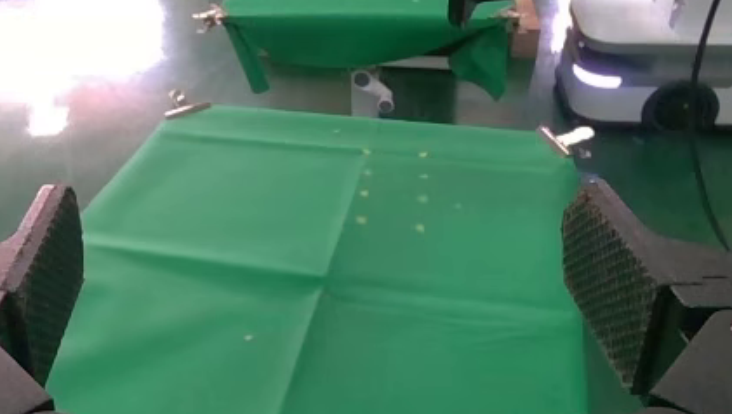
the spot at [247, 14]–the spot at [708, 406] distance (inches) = 51
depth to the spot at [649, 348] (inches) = 5
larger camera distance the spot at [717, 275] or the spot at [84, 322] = spot at [84, 322]
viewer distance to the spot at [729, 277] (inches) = 5
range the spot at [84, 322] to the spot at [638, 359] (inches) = 26
